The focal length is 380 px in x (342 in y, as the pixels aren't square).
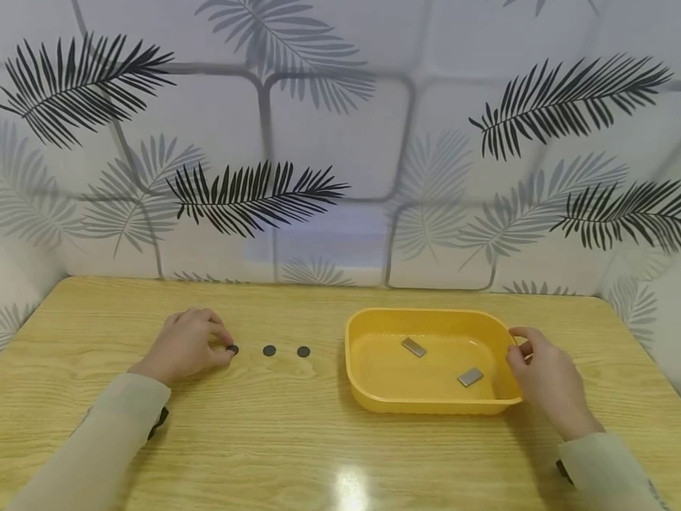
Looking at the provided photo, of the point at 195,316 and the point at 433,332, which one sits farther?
the point at 433,332

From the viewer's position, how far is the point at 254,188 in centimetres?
58.1

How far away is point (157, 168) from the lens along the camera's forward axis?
1.814 ft

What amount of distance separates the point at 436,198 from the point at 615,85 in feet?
0.850

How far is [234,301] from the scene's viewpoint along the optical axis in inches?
26.12

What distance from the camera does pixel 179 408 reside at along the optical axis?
1.664 ft

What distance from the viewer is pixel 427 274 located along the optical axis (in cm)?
68.2

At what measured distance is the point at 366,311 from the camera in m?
0.612

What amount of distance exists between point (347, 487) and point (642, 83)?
25.08 inches

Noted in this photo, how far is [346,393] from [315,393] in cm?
4.3

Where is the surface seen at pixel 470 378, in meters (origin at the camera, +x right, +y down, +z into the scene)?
(0.191, 0.201, 0.569)

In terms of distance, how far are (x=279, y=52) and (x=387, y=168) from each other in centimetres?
21.7

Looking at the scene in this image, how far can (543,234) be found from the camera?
0.638 meters

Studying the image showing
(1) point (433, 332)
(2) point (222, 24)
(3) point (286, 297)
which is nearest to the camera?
(2) point (222, 24)

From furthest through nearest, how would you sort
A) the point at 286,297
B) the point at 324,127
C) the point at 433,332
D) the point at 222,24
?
the point at 286,297 > the point at 433,332 > the point at 324,127 > the point at 222,24

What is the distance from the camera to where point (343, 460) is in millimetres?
469

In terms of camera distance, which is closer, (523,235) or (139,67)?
(139,67)

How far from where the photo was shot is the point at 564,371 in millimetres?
456

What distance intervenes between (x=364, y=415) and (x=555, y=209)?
449 millimetres

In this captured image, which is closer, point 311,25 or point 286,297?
point 311,25

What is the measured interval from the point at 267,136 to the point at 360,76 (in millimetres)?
151

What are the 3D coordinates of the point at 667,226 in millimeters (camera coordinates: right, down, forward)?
(497, -49, 591)

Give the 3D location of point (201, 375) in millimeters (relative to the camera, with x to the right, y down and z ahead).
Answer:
(-201, 191, 551)
